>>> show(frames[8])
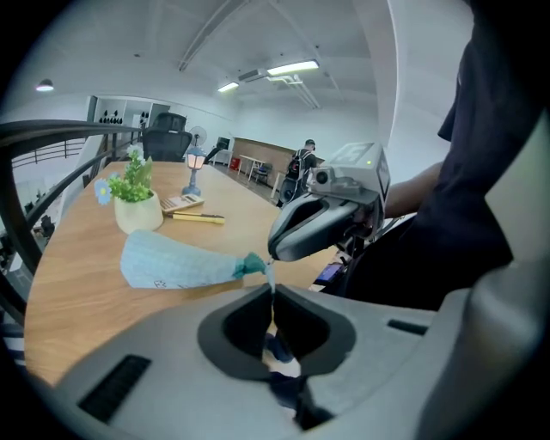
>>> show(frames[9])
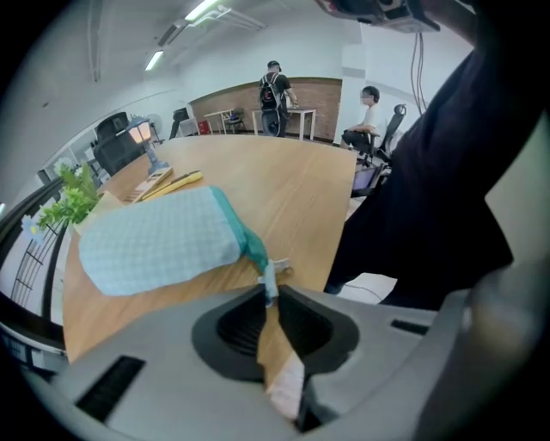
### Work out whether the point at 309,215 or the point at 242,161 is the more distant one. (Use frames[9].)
the point at 242,161

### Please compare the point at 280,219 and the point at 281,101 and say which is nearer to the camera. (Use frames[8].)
the point at 280,219

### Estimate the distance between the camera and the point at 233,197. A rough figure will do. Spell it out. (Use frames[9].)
twenty centimetres

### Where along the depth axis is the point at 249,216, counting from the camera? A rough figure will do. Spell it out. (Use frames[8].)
forty-seven centimetres

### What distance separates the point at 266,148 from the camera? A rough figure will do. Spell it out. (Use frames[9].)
thirty-five centimetres

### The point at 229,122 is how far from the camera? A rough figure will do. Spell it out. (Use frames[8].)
four hundred forty-eight centimetres

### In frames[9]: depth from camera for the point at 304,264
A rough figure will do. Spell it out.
thirteen centimetres

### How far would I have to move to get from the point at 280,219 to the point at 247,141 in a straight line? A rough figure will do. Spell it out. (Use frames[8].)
five hundred sixty-six centimetres

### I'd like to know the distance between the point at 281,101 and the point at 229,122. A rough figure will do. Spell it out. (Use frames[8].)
two hundred thirty-two centimetres

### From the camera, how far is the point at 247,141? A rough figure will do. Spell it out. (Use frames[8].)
four hundred seventy-two centimetres

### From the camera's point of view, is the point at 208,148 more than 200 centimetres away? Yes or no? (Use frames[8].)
yes

